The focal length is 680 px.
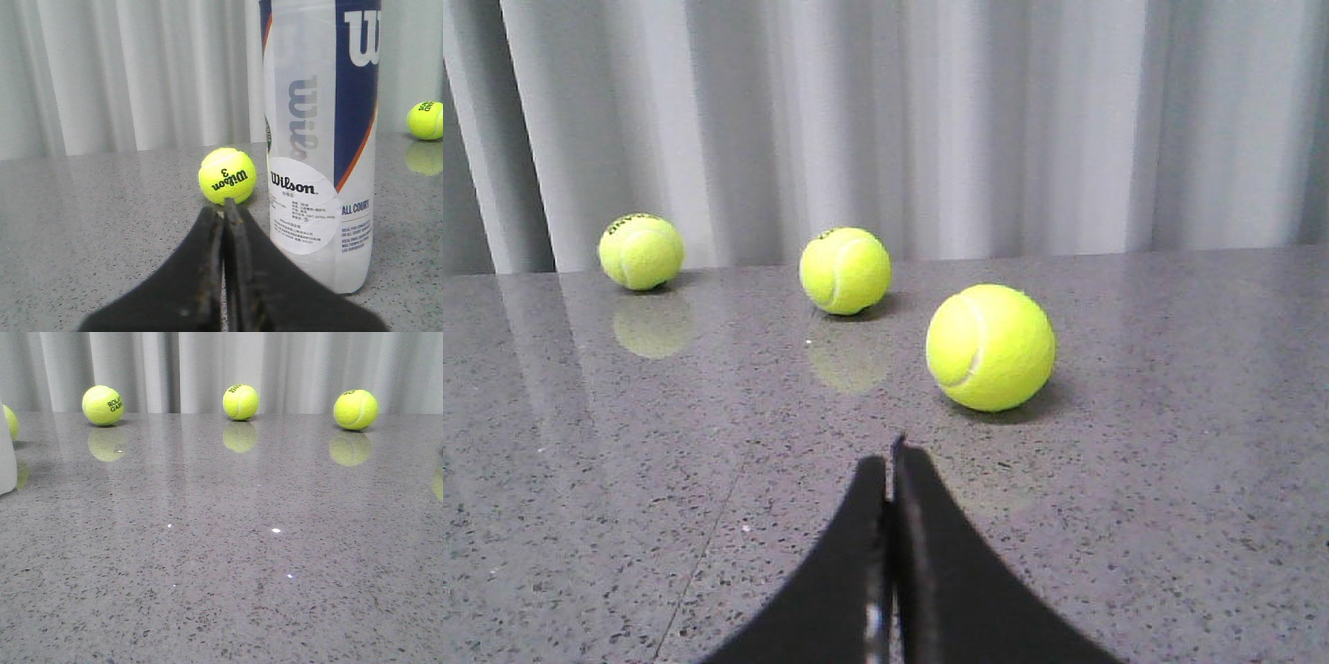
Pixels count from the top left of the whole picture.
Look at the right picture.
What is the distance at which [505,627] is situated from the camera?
0.763ft

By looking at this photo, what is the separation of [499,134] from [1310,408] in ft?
2.25

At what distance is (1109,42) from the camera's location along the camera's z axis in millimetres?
595

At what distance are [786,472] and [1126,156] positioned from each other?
45.9 cm

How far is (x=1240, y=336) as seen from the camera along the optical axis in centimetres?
44.0

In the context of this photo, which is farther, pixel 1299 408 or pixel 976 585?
pixel 1299 408

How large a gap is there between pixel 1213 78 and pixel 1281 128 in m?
0.07

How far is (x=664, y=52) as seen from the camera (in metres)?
0.61

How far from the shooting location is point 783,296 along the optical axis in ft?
1.86

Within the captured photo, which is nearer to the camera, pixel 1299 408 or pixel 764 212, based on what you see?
pixel 1299 408

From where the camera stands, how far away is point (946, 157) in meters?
0.64

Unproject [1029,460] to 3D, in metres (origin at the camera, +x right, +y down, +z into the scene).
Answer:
(0.068, 0.066, 0.314)

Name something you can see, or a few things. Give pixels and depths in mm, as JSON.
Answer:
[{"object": "tennis ball", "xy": [991, 348], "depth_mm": 328}]

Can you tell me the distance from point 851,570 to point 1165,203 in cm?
66.1

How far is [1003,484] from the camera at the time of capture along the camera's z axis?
296mm

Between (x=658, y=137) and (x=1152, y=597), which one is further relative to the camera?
(x=658, y=137)

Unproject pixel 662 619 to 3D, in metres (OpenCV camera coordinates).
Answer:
(-0.074, 0.102, 0.232)

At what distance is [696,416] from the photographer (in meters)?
0.37
